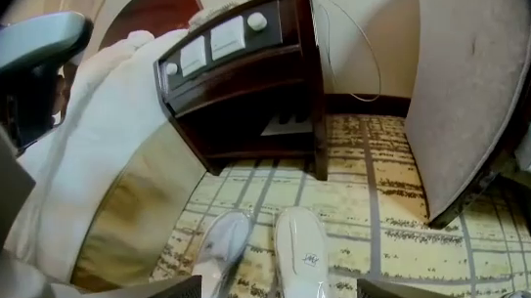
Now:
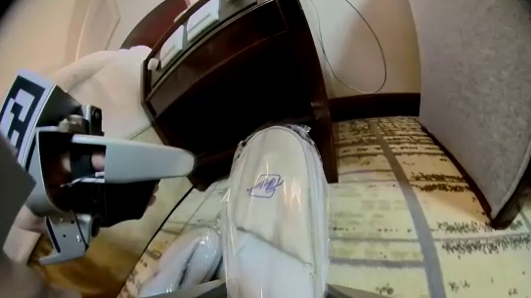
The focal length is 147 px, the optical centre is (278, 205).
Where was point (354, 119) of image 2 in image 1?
[348, 115]
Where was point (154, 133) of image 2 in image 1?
[172, 128]
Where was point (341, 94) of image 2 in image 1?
[340, 91]
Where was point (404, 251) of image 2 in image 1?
[360, 232]
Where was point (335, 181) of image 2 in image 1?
[325, 179]
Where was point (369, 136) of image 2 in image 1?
[357, 138]
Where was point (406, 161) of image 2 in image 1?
[379, 168]
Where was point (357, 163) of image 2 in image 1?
[342, 165]
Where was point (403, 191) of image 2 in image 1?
[370, 193]
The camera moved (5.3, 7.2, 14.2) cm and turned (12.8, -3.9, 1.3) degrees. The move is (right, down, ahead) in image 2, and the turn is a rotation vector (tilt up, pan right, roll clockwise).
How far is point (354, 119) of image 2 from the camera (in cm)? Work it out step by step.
In image 1: (348, 115)
Lens distortion: too large to triangulate
Depth ≈ 59.9 cm
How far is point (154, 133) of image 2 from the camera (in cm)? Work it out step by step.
In image 1: (172, 128)
Lens distortion: too large to triangulate
Depth ≈ 38.4 cm
